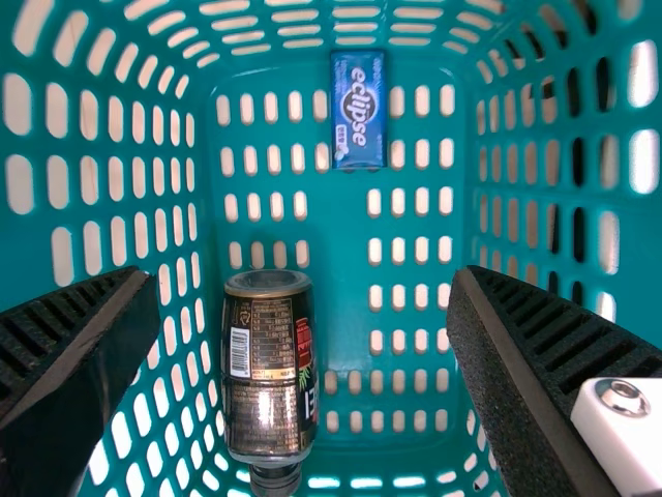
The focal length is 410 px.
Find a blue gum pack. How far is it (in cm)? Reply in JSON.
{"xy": [359, 110], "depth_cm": 26.9}
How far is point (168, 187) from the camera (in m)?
0.250
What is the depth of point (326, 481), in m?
0.319
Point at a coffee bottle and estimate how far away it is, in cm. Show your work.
Pixel: (269, 367)
Edges: (221, 384), (315, 381)
Span in pixels = √((315 − 221)² + (384 − 381)²) = 94 px
Actual span ≈ 6.4 cm
Distance from the camera = focal length × actual span / span in pixels = 410 × 6.4 / 94 = 27.9 cm
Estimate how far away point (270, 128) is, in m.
0.295
